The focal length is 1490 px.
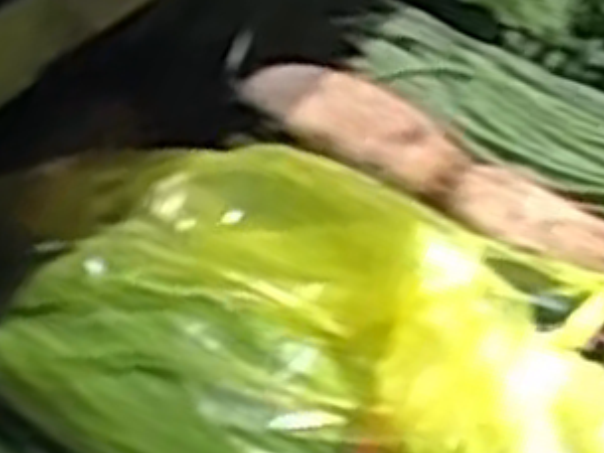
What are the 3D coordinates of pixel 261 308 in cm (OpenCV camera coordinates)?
(-2.3, 4.8, 87.3)

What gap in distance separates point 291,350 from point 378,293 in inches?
2.58

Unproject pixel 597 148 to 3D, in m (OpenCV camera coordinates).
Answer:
(0.261, -0.070, 1.312)

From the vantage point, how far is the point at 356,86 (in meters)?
1.287

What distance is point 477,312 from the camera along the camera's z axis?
0.807 m

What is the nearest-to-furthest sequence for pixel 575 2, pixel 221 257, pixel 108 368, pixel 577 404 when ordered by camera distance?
pixel 577 404, pixel 108 368, pixel 221 257, pixel 575 2

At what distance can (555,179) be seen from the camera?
1288mm

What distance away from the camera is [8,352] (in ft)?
2.880

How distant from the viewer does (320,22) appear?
1.375 meters

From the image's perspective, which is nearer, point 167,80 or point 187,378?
point 187,378

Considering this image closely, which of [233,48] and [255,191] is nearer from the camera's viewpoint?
[255,191]

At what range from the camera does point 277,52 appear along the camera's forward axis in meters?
1.341

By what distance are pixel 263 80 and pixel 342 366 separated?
1.479ft

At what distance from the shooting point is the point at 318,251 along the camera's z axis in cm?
92.8

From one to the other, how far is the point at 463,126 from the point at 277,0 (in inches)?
8.08

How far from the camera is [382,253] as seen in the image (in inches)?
35.89

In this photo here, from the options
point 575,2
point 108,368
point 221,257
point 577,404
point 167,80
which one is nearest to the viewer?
point 577,404

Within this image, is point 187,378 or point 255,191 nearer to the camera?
point 187,378

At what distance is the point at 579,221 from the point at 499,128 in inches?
5.04

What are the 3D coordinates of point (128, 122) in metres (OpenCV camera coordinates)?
(-0.126, -0.076, 1.114)

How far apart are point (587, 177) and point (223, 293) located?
1.692ft

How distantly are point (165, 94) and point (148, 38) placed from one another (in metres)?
0.053

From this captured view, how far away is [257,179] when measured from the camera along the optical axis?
1.009 metres
